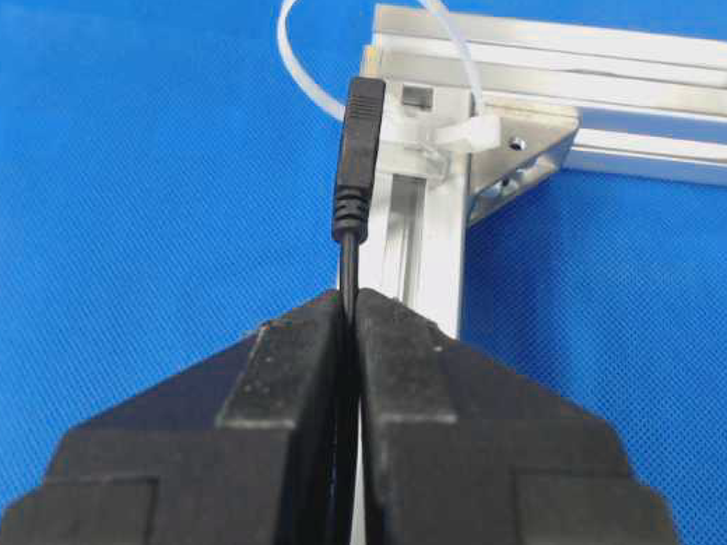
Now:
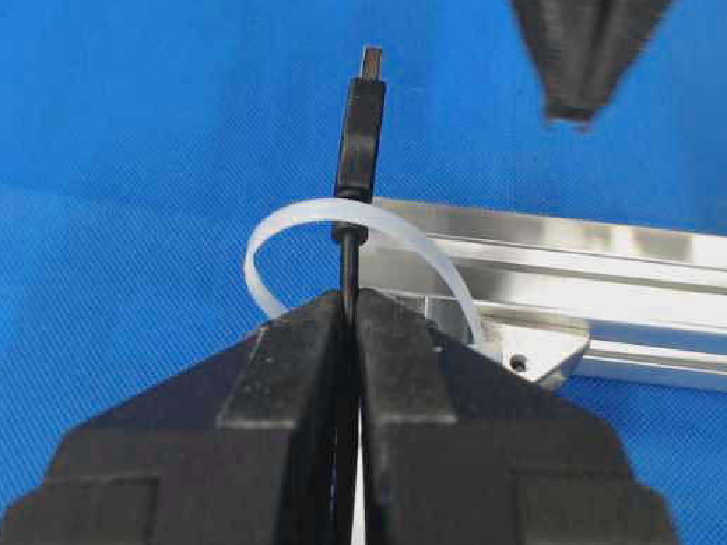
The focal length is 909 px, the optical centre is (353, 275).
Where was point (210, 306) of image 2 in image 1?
[235, 113]
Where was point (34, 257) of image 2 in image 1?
[73, 72]
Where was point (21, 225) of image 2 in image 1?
[60, 45]
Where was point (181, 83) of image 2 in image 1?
out of view
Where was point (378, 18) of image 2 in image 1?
out of view
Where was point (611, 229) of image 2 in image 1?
[602, 32]
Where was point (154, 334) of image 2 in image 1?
[185, 136]
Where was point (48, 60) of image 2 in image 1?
out of view
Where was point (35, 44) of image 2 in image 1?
out of view
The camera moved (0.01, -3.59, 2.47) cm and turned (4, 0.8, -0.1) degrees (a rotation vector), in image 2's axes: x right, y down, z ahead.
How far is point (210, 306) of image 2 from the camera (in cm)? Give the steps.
Match in image 1: (235, 113)
Lens distortion: small
With the camera's turn undone = (235, 113) rotated by (-4, -0.8, 0.1) degrees = (224, 177)
Shift in y = 177 - 306 = -129 px
Pixels from centre = 177 - 275 = -98 px
Depth = (focal length * move down - pixels from centre * move ahead) / shift = (909 * (-3.59) - (-98) * 2.47) / (-129) = (-3263.31 - (-242.06)) / (-129) = -3021.25 / (-129) = 23.4 cm
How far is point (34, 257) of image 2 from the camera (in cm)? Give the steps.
Match in image 1: (73, 72)
Lens distortion: small
With the camera's turn undone = (73, 72) rotated by (-4, -0.8, 0.1) degrees = (63, 136)
Shift in y = 136 - 257 = -121 px
Pixels from centre = 136 - 275 = -139 px
Depth = (focal length * move down - pixels from centre * move ahead) / shift = (909 * (-3.59) - (-139) * 2.47) / (-121) = (-3263.31 - (-343.33)) / (-121) = -2919.98 / (-121) = 24.1 cm
